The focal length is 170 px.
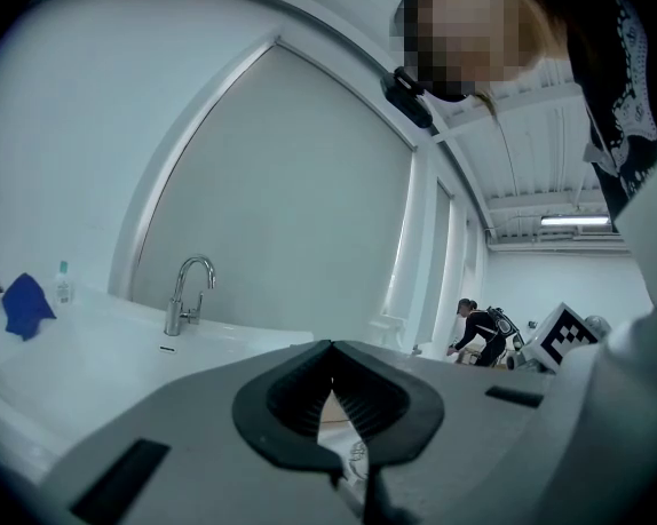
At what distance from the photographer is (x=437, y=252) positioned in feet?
5.80

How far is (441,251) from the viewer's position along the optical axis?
1.82 meters

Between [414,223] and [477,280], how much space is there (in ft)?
6.88

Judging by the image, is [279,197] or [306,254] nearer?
[279,197]

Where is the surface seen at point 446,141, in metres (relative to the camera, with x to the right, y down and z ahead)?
(1.243, -1.279, 1.380)

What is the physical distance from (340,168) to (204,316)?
108.6 cm

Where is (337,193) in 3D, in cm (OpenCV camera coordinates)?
(5.1, -41.4, 99.9)

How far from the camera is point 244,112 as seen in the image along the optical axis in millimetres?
665

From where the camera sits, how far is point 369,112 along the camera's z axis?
44.77 inches

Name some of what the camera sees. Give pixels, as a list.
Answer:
- printed cup wall (357, 451)

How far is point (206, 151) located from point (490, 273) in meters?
4.24

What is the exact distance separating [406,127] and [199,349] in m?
2.10

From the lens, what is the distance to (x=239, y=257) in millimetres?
725

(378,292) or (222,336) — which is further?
(378,292)

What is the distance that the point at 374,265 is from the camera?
3.962 ft

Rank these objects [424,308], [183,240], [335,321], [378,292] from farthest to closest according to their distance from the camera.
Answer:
[424,308], [378,292], [335,321], [183,240]

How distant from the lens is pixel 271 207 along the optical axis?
2.604 feet

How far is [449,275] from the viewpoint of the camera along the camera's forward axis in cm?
186.5
